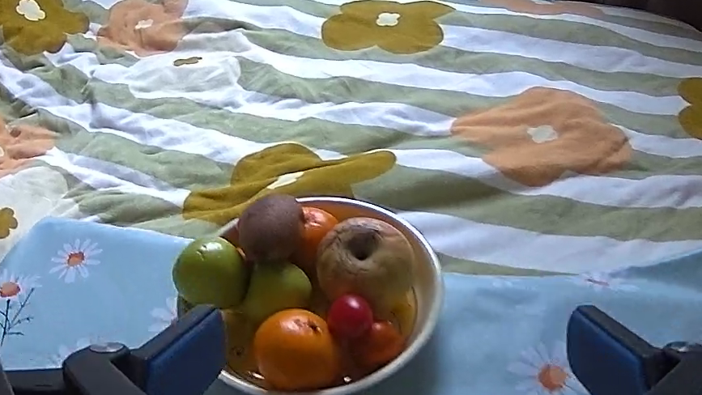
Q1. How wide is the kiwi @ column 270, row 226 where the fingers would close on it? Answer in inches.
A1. 2.1 in.

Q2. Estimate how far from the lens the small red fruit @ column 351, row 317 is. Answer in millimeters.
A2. 388 mm.

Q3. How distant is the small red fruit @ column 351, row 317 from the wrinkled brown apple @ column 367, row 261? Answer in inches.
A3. 1.9 in.

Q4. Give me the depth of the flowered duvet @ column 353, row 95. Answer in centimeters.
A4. 106.6 cm.

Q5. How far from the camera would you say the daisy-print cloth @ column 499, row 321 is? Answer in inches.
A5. 17.8 in.

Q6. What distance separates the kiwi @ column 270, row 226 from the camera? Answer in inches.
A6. 16.9 in.

